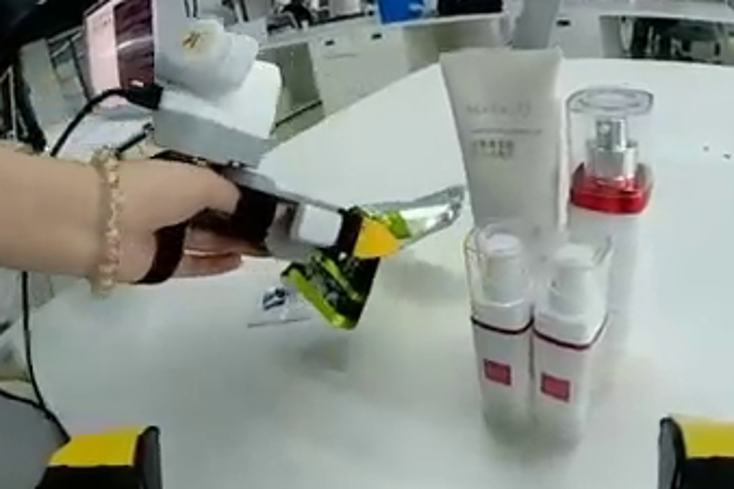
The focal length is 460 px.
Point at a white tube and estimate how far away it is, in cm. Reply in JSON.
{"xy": [504, 101], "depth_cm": 20.9}
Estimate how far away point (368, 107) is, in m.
0.918
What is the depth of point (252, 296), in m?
0.404
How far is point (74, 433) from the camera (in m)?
0.273
